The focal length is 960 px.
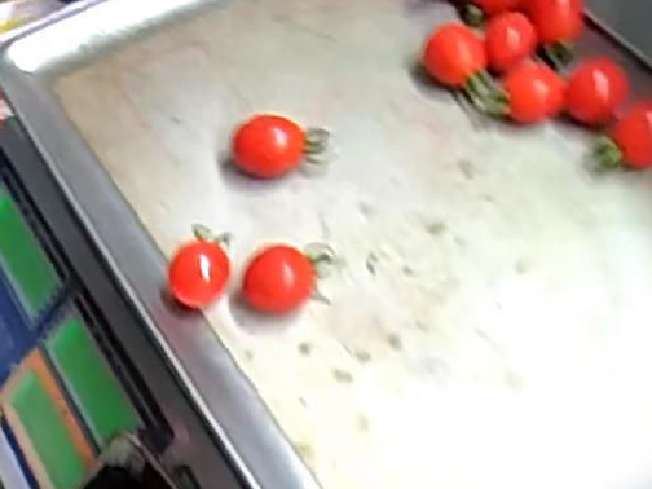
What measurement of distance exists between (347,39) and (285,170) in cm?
8.5

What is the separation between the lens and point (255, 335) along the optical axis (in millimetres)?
348

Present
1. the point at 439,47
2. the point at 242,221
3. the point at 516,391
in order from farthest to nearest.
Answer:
1. the point at 439,47
2. the point at 242,221
3. the point at 516,391

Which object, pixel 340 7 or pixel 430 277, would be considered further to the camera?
pixel 340 7

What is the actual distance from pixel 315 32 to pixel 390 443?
20.5cm

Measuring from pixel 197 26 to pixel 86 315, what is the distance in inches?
5.66

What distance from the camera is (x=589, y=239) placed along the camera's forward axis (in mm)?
370

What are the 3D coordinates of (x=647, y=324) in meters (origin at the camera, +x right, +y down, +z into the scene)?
(0.116, 0.029, 0.354)

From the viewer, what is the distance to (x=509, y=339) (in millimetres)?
345

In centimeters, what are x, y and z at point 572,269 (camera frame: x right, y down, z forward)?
(9.2, 0.9, 36.2)

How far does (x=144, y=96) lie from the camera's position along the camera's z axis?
0.421m

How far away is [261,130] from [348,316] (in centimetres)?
8.5

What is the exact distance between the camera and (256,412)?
1.067 feet

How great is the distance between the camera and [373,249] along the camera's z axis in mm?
369

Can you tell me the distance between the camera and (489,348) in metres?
0.342

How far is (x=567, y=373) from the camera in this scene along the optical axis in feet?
1.114

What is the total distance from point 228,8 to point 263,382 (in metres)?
0.200

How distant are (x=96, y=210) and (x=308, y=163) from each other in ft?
0.283

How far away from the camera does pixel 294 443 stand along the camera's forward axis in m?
0.323

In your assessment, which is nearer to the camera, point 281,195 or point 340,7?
point 281,195

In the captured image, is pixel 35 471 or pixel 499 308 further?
pixel 35 471

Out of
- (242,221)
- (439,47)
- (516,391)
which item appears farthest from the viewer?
(439,47)

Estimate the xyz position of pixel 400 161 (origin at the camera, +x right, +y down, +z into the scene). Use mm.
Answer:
(31, -34, 400)
